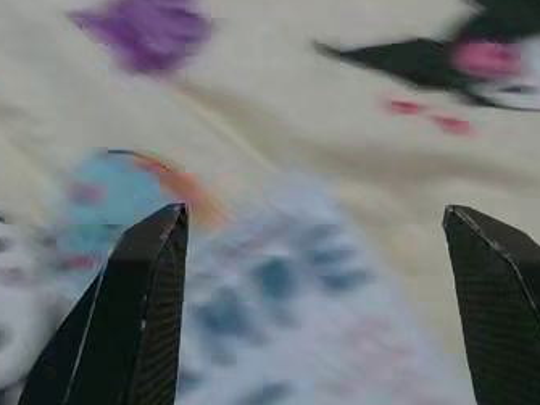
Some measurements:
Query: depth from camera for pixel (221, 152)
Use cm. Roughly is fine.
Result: approximately 43 cm
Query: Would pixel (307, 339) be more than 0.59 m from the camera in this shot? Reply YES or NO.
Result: NO
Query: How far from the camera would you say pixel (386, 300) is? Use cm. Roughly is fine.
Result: approximately 35 cm
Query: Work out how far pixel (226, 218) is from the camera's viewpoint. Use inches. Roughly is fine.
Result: approximately 16 in
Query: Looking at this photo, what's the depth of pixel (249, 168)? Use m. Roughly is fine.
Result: approximately 0.42 m
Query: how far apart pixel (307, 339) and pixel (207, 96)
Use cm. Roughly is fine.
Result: approximately 19 cm
